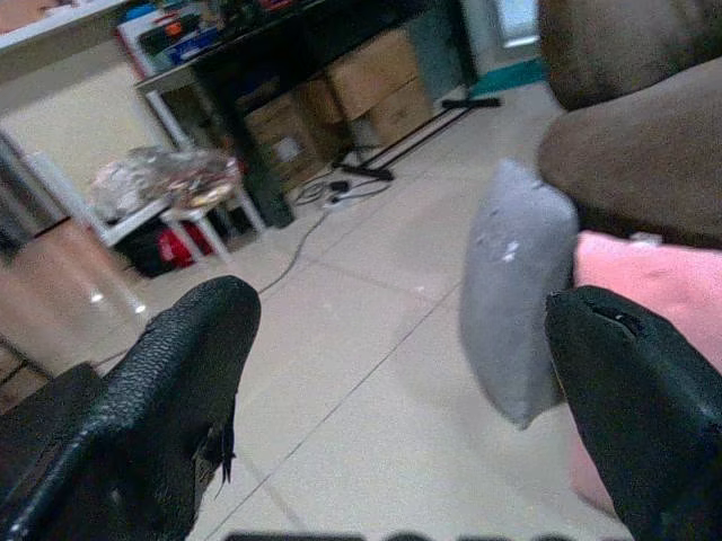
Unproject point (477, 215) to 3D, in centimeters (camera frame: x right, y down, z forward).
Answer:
(19.1, -9.8, 79.5)

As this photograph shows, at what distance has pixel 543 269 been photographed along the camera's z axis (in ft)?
2.181

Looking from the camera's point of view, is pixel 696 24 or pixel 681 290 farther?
pixel 696 24

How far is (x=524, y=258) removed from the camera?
0.671 meters

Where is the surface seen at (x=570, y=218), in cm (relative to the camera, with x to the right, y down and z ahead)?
(27.7, -7.5, 62.7)

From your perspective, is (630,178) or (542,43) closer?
(630,178)

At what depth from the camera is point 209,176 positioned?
168.5cm

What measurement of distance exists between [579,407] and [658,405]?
0.022 m

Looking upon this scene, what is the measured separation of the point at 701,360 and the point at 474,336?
0.765 m

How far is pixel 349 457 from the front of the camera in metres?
0.901

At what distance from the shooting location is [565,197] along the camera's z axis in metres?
0.709

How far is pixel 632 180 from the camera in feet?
1.999

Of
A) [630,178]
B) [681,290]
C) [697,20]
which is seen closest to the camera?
[681,290]

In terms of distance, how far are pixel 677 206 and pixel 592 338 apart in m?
0.589

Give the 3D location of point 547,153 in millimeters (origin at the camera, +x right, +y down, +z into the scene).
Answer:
(312, -206, 793)

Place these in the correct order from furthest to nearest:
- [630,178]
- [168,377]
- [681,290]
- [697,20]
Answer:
[697,20] → [630,178] → [681,290] → [168,377]

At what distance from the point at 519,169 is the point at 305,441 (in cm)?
69.0

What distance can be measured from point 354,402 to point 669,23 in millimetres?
940

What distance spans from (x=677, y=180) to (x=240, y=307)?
0.639m

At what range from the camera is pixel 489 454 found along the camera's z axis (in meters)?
0.803

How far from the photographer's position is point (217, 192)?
169.0 cm

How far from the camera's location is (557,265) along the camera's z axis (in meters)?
0.655
